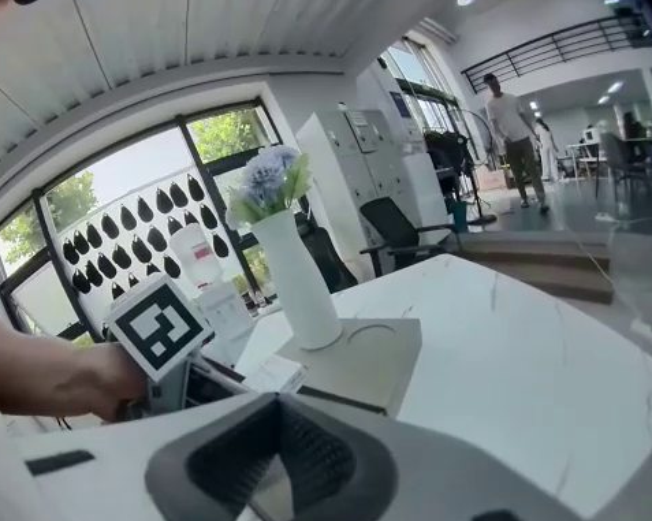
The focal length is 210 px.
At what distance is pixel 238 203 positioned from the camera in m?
0.283

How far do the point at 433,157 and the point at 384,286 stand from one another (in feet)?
11.734

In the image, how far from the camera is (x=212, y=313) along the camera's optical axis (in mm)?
1320

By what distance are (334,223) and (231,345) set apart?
1.524m

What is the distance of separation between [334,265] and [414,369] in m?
1.255

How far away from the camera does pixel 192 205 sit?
1786mm

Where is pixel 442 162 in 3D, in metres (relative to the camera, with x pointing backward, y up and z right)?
(-3.226, 1.630, 1.928)

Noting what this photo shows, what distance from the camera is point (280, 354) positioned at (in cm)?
36.0

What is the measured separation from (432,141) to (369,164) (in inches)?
87.59

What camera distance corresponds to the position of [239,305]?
1.430 m

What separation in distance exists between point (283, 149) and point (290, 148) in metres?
0.011

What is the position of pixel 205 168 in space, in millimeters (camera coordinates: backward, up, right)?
(-1794, 961, -1145)

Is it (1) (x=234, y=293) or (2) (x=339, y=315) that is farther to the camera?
(1) (x=234, y=293)

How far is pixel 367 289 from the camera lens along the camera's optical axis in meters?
0.657

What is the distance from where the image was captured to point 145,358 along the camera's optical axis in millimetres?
106

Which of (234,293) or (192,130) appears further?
(192,130)

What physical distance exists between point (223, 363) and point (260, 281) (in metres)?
0.944

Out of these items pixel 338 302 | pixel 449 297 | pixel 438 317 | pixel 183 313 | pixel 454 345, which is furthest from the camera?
pixel 338 302

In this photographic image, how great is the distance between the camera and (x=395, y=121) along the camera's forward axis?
286.9 cm

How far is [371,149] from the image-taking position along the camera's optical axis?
6.461 feet

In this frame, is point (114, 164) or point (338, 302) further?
point (114, 164)

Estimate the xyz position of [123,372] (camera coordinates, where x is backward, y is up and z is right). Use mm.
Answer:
(-107, -92, -171)

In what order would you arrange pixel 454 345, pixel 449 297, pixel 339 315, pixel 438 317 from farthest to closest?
1. pixel 339 315
2. pixel 449 297
3. pixel 438 317
4. pixel 454 345
